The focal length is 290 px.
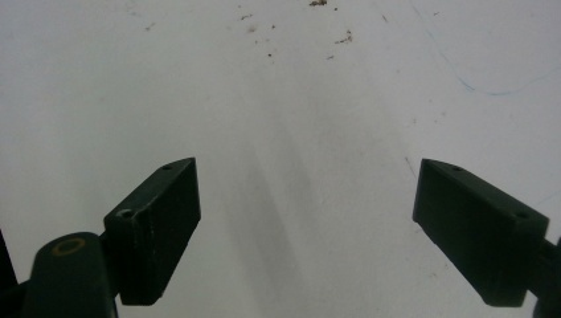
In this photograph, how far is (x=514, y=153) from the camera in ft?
0.630

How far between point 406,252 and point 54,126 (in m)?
0.230

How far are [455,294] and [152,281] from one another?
0.180 m

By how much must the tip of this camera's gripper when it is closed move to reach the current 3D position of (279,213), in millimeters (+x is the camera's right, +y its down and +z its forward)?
(-9, 27, 63)

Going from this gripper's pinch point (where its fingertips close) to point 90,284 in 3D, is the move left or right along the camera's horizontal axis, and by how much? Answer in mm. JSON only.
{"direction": "left", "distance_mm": 43}

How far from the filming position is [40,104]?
0.584ft

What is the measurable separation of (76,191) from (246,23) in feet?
0.498

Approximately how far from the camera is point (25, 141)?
17.4 centimetres

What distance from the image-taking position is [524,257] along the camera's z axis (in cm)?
6.5

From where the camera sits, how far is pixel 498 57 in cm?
20.4

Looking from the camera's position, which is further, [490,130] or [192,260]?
[490,130]

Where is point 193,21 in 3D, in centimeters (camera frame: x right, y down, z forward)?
(-5.8, -9.3, 19.4)

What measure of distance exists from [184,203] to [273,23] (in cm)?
15.6

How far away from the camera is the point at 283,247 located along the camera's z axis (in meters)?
0.172

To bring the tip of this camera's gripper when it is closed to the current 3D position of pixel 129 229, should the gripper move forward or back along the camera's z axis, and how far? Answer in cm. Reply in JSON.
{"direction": "back", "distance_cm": 4.9}

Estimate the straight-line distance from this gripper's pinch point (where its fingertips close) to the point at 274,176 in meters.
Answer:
0.068

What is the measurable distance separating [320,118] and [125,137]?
0.406ft

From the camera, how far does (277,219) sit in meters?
0.174

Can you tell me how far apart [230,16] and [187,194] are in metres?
0.153

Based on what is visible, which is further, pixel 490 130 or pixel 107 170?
pixel 490 130

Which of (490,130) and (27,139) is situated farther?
(490,130)

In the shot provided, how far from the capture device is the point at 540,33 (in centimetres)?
21.0

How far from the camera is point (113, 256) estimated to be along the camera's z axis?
0.066 m

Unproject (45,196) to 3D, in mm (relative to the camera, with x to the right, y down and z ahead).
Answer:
(-138, 23, 169)

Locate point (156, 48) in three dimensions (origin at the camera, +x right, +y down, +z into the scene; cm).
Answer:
(-8.1, -7.3, 18.9)
